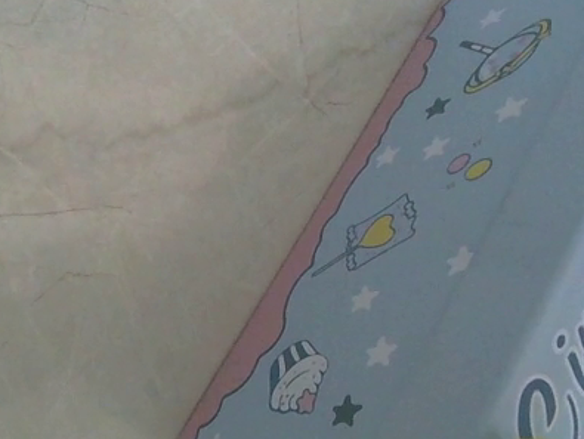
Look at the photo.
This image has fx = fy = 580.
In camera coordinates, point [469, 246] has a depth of 111 millimetres.
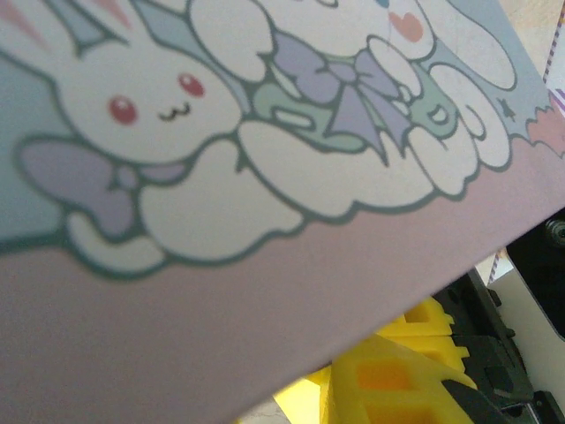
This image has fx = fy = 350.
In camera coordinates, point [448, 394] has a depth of 58 millimetres.
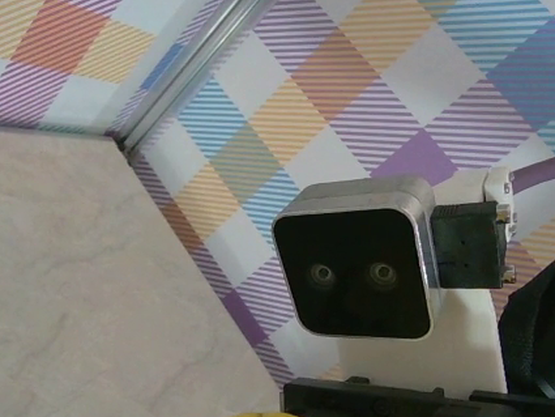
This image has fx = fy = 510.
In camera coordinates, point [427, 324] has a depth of 139 millimetres.
